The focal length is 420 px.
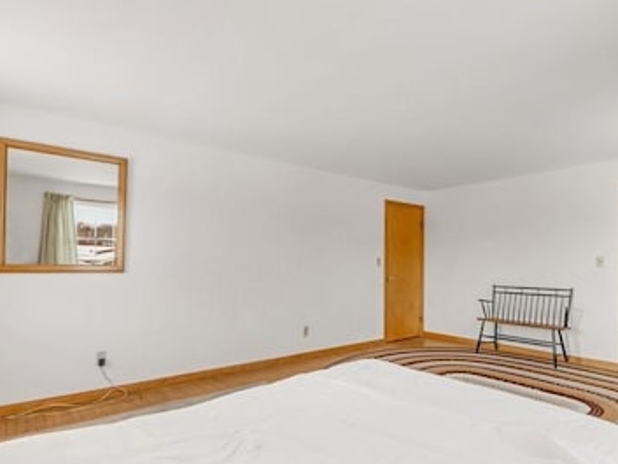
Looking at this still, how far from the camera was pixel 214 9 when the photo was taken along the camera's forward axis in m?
1.95

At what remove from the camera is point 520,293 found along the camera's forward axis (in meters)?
4.69

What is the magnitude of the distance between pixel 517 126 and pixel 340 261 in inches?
101

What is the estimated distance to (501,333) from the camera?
481 cm

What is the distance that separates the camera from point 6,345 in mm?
3208

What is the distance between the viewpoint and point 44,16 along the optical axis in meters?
2.11

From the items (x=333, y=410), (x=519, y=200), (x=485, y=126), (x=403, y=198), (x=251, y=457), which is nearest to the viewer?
(x=251, y=457)

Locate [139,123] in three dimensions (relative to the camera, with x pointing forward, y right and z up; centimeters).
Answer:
(357, -130, 84)

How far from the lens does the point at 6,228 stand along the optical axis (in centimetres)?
327

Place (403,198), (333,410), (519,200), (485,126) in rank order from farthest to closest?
(403,198), (519,200), (485,126), (333,410)

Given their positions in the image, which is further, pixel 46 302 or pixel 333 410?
pixel 46 302

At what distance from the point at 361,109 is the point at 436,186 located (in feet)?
9.61

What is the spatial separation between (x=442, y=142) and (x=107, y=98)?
2591 mm

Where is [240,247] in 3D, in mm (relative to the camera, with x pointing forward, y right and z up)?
(4273, -633, -171)

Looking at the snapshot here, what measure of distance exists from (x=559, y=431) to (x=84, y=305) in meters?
3.39

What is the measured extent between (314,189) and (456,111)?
2200 millimetres

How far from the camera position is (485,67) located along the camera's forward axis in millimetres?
2258

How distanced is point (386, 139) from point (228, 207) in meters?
1.65

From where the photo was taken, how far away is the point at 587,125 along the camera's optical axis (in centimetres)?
304

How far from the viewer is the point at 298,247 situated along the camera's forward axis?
4707 millimetres

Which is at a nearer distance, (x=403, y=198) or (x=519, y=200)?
(x=519, y=200)

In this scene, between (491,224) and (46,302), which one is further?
(491,224)

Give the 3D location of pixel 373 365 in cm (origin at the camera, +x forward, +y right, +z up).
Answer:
(201, 33, -66)
